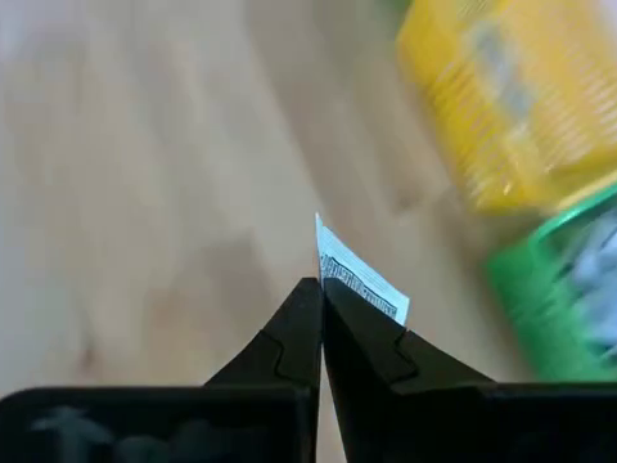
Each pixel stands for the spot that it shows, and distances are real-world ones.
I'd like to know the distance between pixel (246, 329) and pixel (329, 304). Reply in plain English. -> The vector from pixel (246, 329) to pixel (329, 304) has a length of 4.9 in.
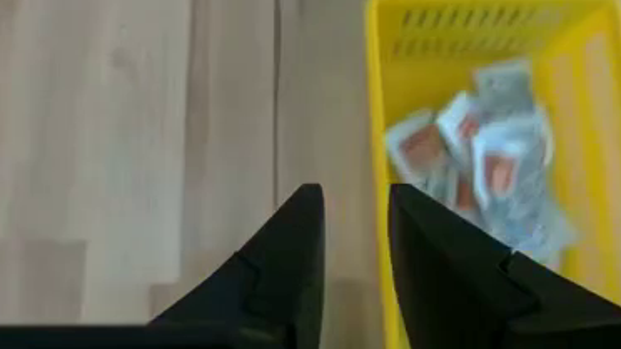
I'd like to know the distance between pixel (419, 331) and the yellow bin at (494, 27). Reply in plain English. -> The vector from pixel (419, 331) to the yellow bin at (494, 27) has a length of 7.8 in.
